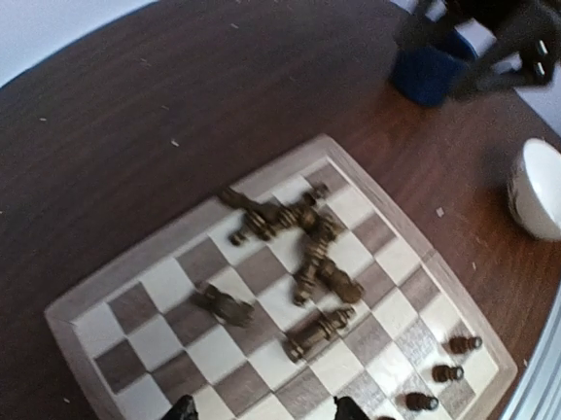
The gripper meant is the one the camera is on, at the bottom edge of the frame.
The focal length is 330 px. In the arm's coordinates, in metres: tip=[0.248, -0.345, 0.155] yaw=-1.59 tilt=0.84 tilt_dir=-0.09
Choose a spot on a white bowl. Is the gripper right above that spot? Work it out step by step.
White bowl: at (537, 194)
Where the gripper would land: (253, 394)
Error right in the image ≈ 0.272 m
Error up in the image ≈ 0.153 m
Image right, in the arm's axes = (cos(yaw), sin(yaw)) = (cos(-1.59), sin(-1.59)) = (-0.019, -1.000)
Image up, in the arm's axes = (-sin(yaw), cos(yaw)) = (1.000, -0.019)
Move = error right × image right + error up × image up = 0.272 × (-0.019, -1.000) + 0.153 × (1.000, -0.019) = (0.148, -0.275) m
Target = tip + move = (0.248, -0.345) + (0.148, -0.275) = (0.396, -0.620) m
Length of the move = √(0.148² + (-0.275)²) = 0.312 m
Lined up (within 0.02 m)? 0.312 ≥ 0.02, so no
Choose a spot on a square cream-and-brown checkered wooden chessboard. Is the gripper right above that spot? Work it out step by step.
Square cream-and-brown checkered wooden chessboard: at (141, 347)
Where the gripper would land: (253, 394)
Error right in the image ≈ -0.079 m
Error up in the image ≈ 0.028 m
Image right, in the arm's axes = (cos(yaw), sin(yaw)) = (cos(-1.59), sin(-1.59)) = (-0.019, -1.000)
Image up, in the arm's axes = (-sin(yaw), cos(yaw)) = (1.000, -0.019)
Move = error right × image right + error up × image up = -0.079 × (-0.019, -1.000) + 0.028 × (1.000, -0.019) = (0.030, 0.078) m
Target = tip + move = (0.248, -0.345) + (0.030, 0.078) = (0.278, -0.267) m
Length of the move = √(0.030² + 0.078²) = 0.084 m
Lined up (within 0.02 m)? 0.084 ≥ 0.02, so no
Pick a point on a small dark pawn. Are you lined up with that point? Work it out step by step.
Small dark pawn: at (461, 345)
Where the gripper would land: (253, 394)
Error right in the image ≈ 0.161 m
Error up in the image ≈ 0.026 m
Image right, in the arm's axes = (cos(yaw), sin(yaw)) = (cos(-1.59), sin(-1.59)) = (-0.019, -1.000)
Image up, in the arm's axes = (-sin(yaw), cos(yaw)) = (1.000, -0.019)
Move = error right × image right + error up × image up = 0.161 × (-0.019, -1.000) + 0.026 × (1.000, -0.019) = (0.023, -0.161) m
Target = tip + move = (0.248, -0.345) + (0.023, -0.161) = (0.271, -0.506) m
Length of the move = √(0.023² + (-0.161)²) = 0.163 m
Lined up (within 0.02 m)? 0.163 ≥ 0.02, so no
